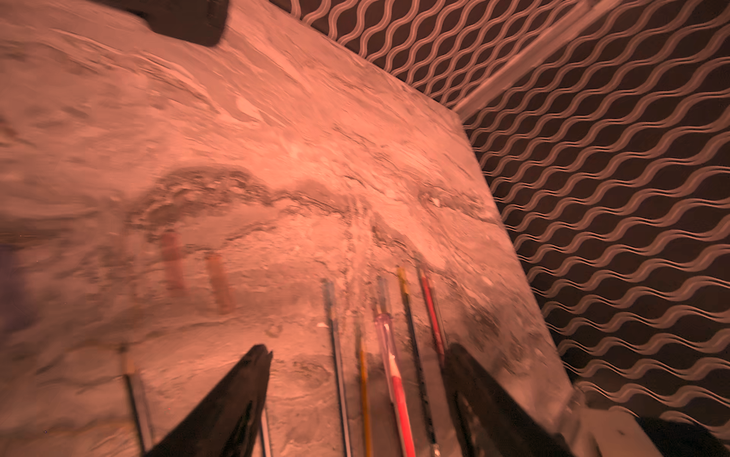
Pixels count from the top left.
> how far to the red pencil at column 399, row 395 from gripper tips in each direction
4.2 centimetres right / 19.3 centimetres down / 9.9 centimetres forward.
